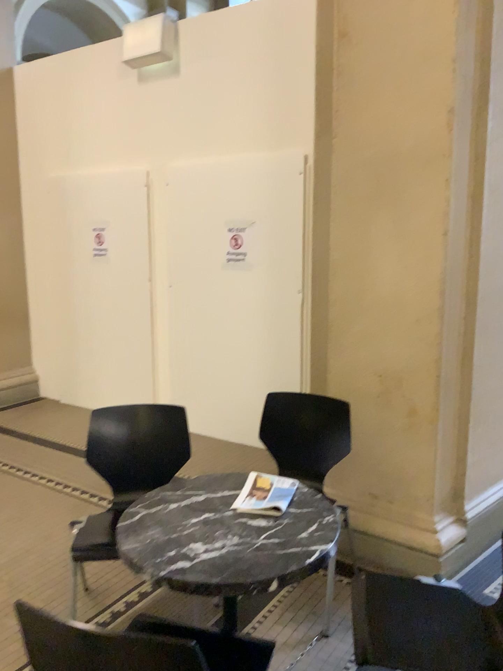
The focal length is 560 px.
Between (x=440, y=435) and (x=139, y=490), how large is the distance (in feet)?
4.49

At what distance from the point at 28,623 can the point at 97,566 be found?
1463mm

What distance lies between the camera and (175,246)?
435 cm

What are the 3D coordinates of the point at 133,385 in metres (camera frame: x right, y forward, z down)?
(-1.02, 4.81, 0.44)

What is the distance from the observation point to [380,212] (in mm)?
2488

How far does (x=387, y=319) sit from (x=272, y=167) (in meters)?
1.74

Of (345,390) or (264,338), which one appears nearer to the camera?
(345,390)

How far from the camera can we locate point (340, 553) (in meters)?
2.72

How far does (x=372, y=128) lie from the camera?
2.45m

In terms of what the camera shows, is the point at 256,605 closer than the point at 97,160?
Yes

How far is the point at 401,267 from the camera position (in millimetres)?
2473

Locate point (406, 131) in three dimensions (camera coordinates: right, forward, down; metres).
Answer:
(0.65, 2.38, -0.86)

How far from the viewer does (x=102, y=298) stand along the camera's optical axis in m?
4.90

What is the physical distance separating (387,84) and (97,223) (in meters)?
3.09

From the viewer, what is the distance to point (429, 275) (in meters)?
2.40

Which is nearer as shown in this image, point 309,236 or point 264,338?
point 309,236

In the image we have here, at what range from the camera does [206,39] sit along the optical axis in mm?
3977

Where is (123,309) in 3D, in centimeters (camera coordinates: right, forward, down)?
(-110, 476, -21)

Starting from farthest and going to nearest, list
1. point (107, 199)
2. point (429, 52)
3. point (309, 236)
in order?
point (107, 199) → point (309, 236) → point (429, 52)

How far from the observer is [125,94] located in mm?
4477

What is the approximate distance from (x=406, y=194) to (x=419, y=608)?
1610 mm

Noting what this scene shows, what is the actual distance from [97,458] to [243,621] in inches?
35.0

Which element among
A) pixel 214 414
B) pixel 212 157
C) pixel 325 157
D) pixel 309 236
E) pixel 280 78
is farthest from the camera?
pixel 214 414
